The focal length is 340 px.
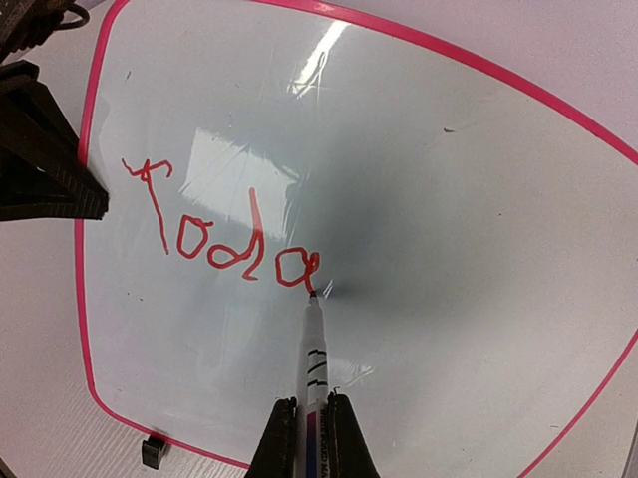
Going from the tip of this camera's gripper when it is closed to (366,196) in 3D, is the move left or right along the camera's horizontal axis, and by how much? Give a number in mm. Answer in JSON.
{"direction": "right", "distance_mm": 25}

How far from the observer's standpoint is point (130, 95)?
144 mm

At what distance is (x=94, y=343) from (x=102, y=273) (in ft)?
0.192

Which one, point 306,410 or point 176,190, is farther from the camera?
point 176,190

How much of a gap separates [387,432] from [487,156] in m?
0.172

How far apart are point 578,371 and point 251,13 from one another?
282mm

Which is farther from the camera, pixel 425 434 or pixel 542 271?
pixel 425 434

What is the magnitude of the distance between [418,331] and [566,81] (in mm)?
152

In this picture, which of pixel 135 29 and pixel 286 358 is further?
pixel 286 358

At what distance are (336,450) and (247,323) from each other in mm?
114

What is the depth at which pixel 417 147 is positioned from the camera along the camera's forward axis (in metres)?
0.142

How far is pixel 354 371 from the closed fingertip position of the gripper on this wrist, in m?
0.090

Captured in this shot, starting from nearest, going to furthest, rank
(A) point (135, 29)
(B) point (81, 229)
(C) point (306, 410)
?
1. (C) point (306, 410)
2. (A) point (135, 29)
3. (B) point (81, 229)

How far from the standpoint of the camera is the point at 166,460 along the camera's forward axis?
21.9cm

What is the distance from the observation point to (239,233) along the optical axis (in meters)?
0.160

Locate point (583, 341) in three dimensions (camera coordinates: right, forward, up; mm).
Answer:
(170, 162, -65)

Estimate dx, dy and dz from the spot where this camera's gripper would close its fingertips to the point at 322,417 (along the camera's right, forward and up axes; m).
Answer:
(0.003, -0.012, 0.005)

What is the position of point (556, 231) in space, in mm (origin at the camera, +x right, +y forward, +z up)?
(125, 145, 3)

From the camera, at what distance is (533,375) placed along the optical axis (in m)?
0.171

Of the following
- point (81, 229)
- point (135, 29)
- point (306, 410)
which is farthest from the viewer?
point (81, 229)

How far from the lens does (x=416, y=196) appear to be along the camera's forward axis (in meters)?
0.148

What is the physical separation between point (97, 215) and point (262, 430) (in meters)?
0.166

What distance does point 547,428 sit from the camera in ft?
0.606

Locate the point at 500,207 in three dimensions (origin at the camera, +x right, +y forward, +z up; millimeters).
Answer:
(89, 145, 14)

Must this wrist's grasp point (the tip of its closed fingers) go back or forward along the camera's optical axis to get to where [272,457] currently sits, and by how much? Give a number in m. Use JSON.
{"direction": "back", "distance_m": 0.028}

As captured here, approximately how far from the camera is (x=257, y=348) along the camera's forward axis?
0.585 feet

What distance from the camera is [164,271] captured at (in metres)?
0.170
